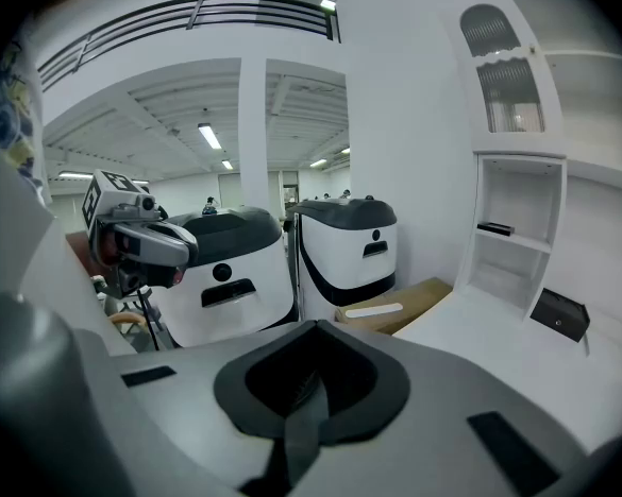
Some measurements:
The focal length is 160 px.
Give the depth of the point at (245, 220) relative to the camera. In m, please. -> 0.461 metres.
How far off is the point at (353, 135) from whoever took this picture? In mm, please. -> 1227 millimetres.
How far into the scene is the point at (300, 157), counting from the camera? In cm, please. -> 413.8 centimetres.
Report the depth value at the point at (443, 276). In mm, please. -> 701 millimetres.
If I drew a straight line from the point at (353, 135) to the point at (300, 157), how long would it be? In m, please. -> 3.360 metres.
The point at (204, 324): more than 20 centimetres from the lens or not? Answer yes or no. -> Yes.
